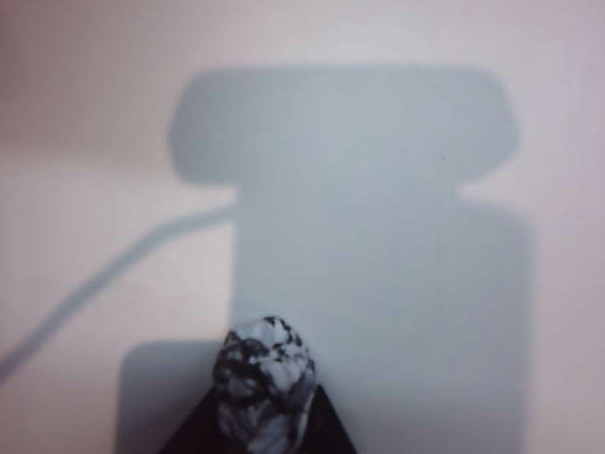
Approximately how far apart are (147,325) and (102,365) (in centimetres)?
1.4

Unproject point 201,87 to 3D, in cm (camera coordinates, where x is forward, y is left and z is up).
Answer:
(11.4, 2.5, 3.5)

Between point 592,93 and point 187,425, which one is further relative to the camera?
point 592,93

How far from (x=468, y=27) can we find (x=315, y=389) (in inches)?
3.70

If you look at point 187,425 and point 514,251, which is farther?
point 514,251

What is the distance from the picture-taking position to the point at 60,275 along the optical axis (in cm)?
11.3

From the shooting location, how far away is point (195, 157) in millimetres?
113

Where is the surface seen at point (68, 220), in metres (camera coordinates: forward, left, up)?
(0.113, 0.057, 0.002)

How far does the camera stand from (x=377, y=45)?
0.113 meters

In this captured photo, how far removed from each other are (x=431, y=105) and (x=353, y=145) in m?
0.022

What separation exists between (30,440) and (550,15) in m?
0.165

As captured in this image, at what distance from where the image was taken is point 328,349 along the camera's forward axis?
111 mm

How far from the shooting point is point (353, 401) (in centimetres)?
11.1

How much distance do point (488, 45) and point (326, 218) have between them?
0.059m

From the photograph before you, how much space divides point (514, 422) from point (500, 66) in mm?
87

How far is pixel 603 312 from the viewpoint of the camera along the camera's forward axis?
0.361ft

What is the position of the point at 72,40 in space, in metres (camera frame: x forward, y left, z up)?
(0.115, 0.057, 0.046)

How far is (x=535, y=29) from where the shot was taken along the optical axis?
112 mm

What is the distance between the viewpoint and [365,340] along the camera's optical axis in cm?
11.1

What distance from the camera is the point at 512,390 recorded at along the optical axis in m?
0.110

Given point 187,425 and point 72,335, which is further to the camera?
point 72,335
